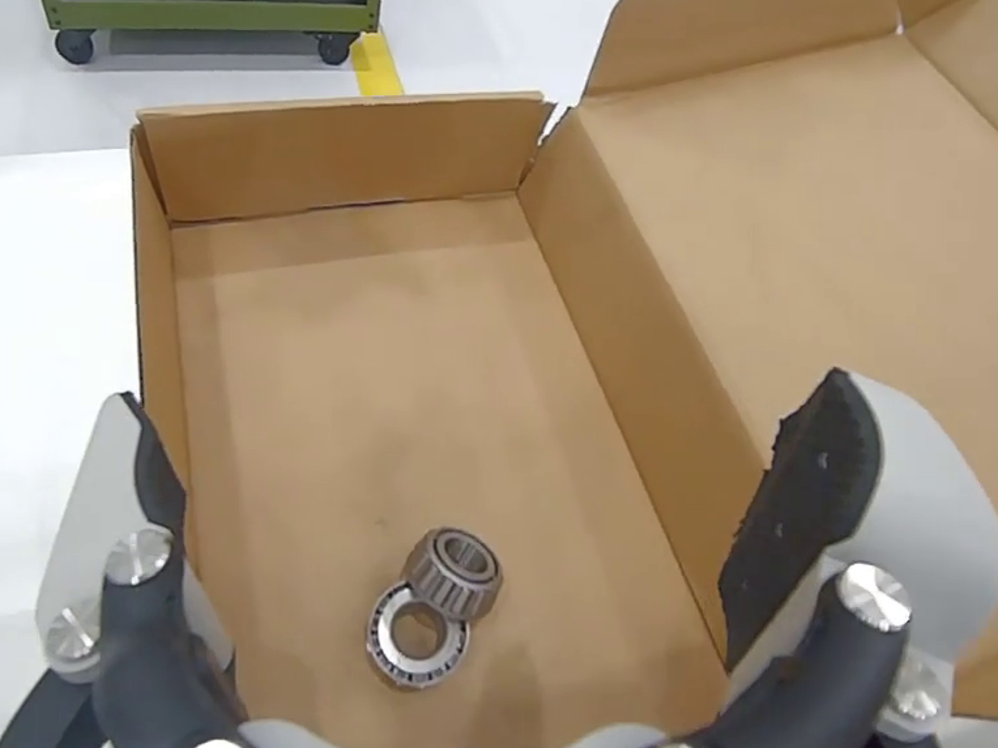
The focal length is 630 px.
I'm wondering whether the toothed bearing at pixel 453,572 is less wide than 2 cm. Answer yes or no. No
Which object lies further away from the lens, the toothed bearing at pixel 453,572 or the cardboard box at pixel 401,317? The cardboard box
